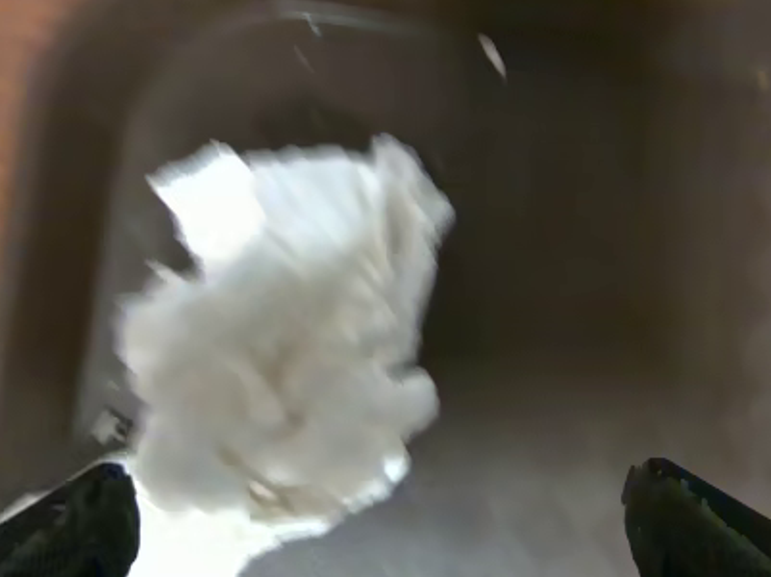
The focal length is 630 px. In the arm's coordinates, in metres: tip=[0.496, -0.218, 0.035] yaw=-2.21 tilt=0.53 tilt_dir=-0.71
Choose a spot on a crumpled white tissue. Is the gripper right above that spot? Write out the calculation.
Crumpled white tissue: at (287, 343)
Spot straight below the gripper: (370, 483)
Error right in the picture: about -0.014 m
Error up in the picture: about 0.023 m
Picture right, in the arm's axes = (cos(yaw), sin(yaw)) = (cos(-2.21), sin(-2.21)) = (-0.597, -0.803)
Picture up, in the arm's axes = (-sin(yaw), cos(yaw)) = (0.803, -0.597)
Move = error right * picture right + error up * picture up = -0.014 * (-0.597, -0.803) + 0.023 * (0.803, -0.597) = (0.027, -0.002) m
New position = tip + move = (0.496, -0.218) + (0.027, -0.002) = (0.523, -0.220) m
Distance to move = sqrt(0.027^2 + (-0.002)^2) = 0.027 m
Lined up (within 0.02 m)? 0.027 >= 0.02, so no
